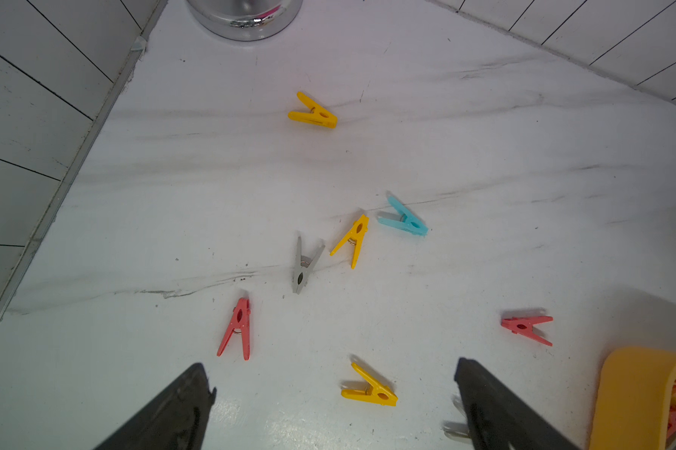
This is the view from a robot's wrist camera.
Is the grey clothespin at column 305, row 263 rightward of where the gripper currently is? No.
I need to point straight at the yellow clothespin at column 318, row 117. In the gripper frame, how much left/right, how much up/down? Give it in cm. Left 0.7 centimeters / up 6.2 centimeters.
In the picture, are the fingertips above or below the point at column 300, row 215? Below.
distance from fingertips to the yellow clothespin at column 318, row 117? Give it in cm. 26.1 centimeters.
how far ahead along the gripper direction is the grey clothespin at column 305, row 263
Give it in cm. 16.6 centimeters.
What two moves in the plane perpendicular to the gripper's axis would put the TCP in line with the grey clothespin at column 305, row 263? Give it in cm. Left 2.0 centimeters / down 6.9 centimeters.
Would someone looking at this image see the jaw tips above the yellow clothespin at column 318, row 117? No.
